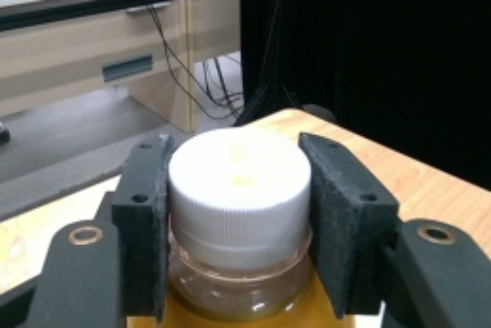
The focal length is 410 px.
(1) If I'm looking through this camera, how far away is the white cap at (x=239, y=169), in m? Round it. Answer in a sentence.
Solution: The white cap at (x=239, y=169) appears at a camera distance of 0.09 metres.
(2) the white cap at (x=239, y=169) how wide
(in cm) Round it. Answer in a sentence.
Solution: Side to side, the width of the white cap at (x=239, y=169) is about 3 centimetres.
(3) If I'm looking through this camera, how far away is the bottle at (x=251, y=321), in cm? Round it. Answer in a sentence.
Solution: From where the picture was taken, the bottle at (x=251, y=321) is about 9 centimetres away.
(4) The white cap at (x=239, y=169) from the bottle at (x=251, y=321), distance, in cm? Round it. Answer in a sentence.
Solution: From the white cap at (x=239, y=169) to the bottle at (x=251, y=321) it is 3 centimetres.
